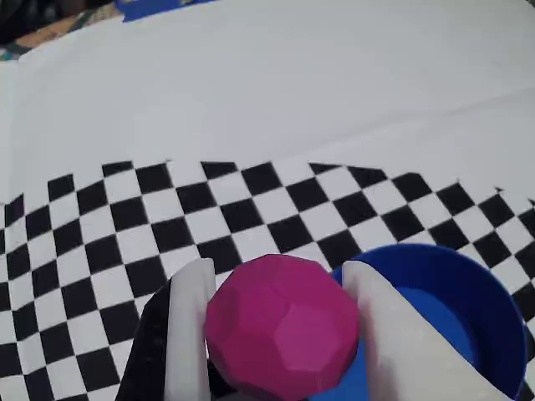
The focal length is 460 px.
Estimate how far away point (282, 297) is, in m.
0.087
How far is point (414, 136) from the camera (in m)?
0.293
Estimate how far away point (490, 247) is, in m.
0.241
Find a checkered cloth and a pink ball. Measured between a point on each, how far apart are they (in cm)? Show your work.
Checkered cloth: pixel (94, 240), depth ≈ 22.5 cm
Pink ball: pixel (281, 329), depth ≈ 8.2 cm
Gap in the image plane ≈ 10.8 cm
Depth gap = 22.5 − 8.2 = 14.3 cm
Total distance = √(gap in the image plane² + depth gap²) = √(10.8² + 14.3²) = 17.9 cm
